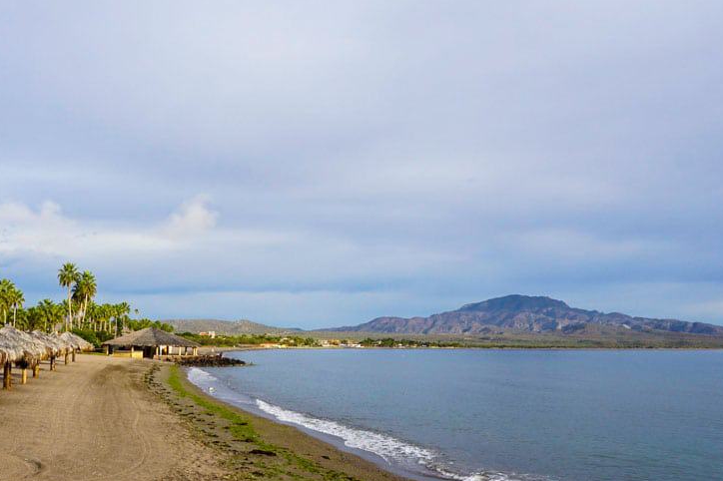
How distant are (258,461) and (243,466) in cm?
114

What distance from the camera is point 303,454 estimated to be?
70.8 ft

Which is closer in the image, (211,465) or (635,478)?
(211,465)

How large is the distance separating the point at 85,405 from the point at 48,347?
12034 millimetres

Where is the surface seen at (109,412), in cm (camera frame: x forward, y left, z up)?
(2559, 1097, -751)

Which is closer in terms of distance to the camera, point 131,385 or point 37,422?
point 37,422

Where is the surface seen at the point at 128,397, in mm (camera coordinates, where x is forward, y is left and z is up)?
(32196, 12747, -8612)

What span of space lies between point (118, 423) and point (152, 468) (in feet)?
26.9

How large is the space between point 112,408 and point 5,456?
1203 cm

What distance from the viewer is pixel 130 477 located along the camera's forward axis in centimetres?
1433

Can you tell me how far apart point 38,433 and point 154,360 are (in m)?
59.1

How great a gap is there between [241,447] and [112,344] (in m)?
62.2

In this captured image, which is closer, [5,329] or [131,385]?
[5,329]

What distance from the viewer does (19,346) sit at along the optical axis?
28.3 m

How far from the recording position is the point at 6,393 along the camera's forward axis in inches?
1126

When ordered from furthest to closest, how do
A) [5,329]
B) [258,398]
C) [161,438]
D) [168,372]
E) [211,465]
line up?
1. [168,372]
2. [258,398]
3. [5,329]
4. [161,438]
5. [211,465]

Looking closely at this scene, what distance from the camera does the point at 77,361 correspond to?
61303 millimetres

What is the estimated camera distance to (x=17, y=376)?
38040mm

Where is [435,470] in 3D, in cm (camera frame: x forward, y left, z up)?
(2154, -267, -833)

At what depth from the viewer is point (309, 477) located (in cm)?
1769

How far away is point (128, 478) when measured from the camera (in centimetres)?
1420

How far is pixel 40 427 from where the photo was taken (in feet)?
66.1

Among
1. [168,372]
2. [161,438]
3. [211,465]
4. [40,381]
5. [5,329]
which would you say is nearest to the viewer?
[211,465]
